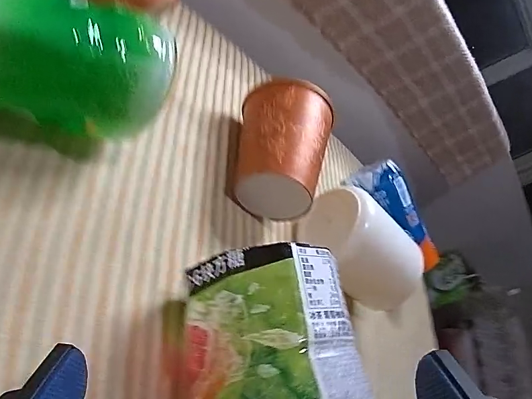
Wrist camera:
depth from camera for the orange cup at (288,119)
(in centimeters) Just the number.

26.8

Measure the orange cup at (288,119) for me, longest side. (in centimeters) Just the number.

10.2

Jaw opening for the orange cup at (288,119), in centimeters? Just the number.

5.8

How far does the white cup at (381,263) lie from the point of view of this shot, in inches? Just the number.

11.7

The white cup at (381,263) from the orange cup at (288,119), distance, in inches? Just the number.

5.0

